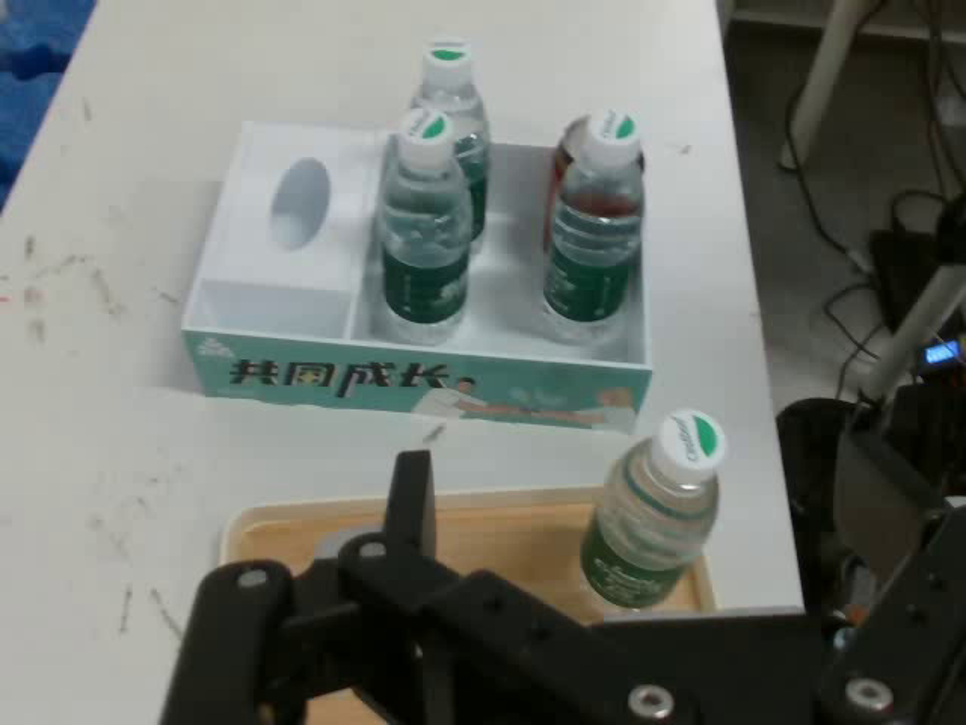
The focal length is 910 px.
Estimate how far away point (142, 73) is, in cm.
82.3
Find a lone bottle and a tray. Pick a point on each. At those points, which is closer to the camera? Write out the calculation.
Lone bottle: pixel (657, 515), depth ≈ 44.8 cm
Tray: pixel (498, 535), depth ≈ 58.1 cm
Comparison: 44.8 < 58.1
Closer: lone bottle
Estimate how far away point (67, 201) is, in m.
0.729
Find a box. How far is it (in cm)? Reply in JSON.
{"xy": [415, 379], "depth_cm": 59.9}
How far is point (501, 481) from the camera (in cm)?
61.2
